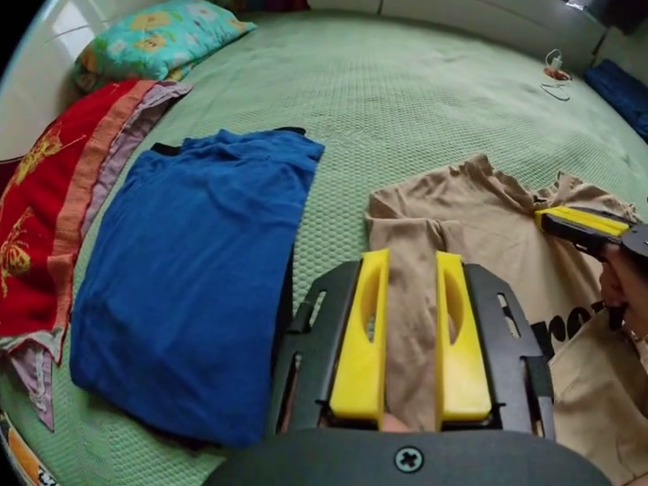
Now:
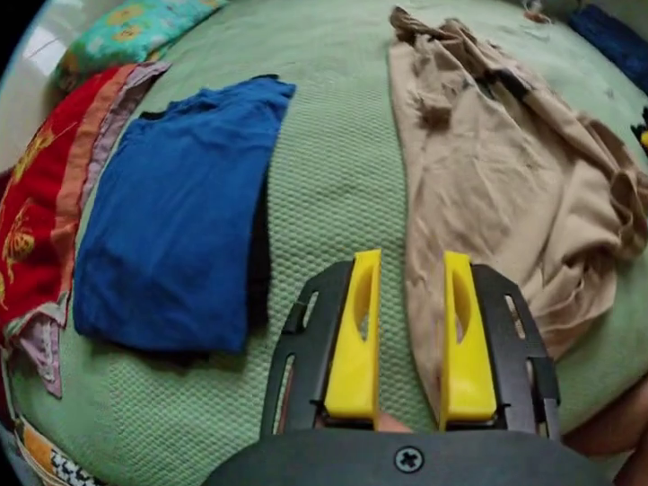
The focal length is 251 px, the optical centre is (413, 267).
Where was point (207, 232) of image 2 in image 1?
[224, 321]
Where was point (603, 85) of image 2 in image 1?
[620, 150]
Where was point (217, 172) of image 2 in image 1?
[235, 247]
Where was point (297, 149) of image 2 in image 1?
[324, 229]
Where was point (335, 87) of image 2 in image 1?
[365, 153]
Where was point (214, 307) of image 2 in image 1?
[234, 406]
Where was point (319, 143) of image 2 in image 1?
[348, 224]
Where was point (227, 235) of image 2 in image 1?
[247, 330]
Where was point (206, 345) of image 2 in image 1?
[224, 440]
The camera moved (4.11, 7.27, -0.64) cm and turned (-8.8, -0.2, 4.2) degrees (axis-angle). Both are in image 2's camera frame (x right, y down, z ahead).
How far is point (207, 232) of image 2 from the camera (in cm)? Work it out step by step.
Same point in image 1: (224, 321)
Lens distortion: too large to triangulate
Depth ≈ 21.6 cm
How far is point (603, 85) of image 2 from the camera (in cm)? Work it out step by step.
Same point in image 1: (620, 150)
Lens distortion: too large to triangulate
Depth ≈ 64.3 cm
